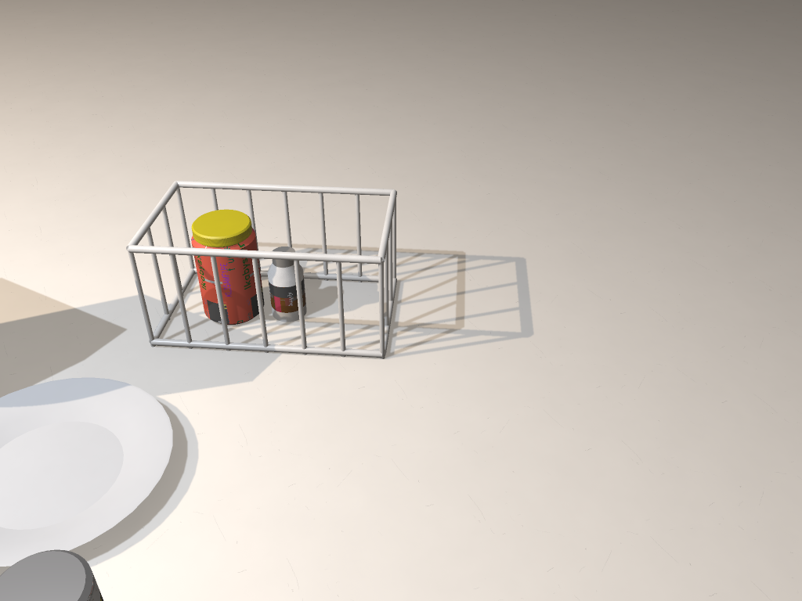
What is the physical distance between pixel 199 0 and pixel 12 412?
6.139ft

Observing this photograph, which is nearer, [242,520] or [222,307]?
[242,520]

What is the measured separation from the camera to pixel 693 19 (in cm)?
217.0

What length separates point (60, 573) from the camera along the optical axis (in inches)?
21.36

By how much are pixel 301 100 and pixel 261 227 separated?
0.56 m

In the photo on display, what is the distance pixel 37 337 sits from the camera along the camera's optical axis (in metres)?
0.94

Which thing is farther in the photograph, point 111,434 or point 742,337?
point 742,337

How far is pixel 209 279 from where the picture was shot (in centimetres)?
92.4

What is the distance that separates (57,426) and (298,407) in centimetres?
26.1

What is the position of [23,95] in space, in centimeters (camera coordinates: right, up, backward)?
(-83.7, 45.6, -165.1)

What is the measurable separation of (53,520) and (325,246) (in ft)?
1.57

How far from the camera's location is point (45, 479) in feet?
2.46

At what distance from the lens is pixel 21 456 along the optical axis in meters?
0.78

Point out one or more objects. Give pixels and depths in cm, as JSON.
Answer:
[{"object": "jar", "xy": [231, 270], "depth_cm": 91.4}]

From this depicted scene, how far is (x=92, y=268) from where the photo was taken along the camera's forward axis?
3.536 ft

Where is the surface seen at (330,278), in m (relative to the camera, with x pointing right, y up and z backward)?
(-0.099, 0.031, -1.047)

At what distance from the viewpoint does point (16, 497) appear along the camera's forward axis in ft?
2.40

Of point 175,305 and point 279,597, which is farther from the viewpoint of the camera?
point 175,305
